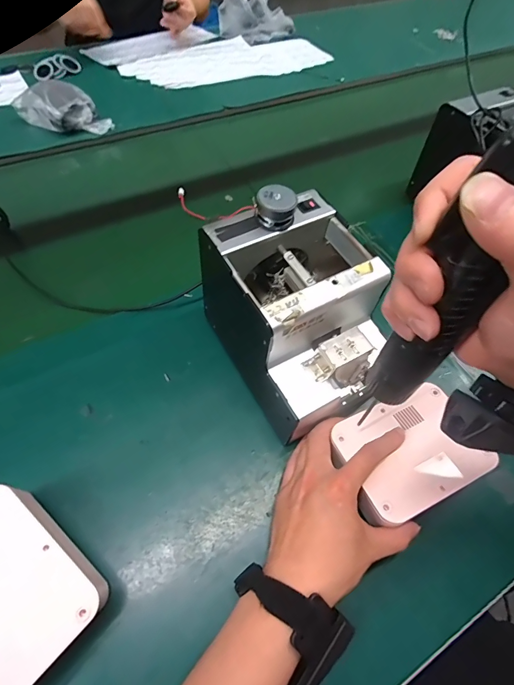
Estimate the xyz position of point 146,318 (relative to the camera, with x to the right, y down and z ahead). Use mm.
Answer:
(-133, -28, 453)

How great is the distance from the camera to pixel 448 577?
0.337 m

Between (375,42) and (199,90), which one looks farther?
(375,42)

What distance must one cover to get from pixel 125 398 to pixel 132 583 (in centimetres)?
17.1

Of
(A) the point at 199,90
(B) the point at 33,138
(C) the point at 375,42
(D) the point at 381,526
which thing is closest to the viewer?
(D) the point at 381,526

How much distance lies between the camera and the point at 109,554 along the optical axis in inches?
12.50

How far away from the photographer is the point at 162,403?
1.310 feet

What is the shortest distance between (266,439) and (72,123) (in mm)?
648

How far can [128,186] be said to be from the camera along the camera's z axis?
765 mm

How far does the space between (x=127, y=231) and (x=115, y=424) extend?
276mm

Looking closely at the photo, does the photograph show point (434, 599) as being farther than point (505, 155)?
Yes

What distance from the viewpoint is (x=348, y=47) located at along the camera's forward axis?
42.10 inches

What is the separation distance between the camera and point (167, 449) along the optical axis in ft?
1.231

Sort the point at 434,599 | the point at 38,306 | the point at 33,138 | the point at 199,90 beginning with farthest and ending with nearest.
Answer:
the point at 199,90, the point at 33,138, the point at 38,306, the point at 434,599

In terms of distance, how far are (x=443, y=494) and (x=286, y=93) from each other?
0.850m

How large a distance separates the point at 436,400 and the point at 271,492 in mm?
186

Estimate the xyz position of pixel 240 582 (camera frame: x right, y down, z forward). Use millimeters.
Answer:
(-12, 184, 281)

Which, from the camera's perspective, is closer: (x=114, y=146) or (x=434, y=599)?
(x=434, y=599)

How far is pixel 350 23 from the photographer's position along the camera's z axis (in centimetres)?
104.6

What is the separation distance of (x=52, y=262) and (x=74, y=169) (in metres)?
0.312

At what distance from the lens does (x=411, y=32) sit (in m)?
1.046

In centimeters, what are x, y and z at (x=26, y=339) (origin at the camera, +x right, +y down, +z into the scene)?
(-26.7, -0.2, 43.7)

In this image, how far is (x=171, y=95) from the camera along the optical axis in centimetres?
78.3
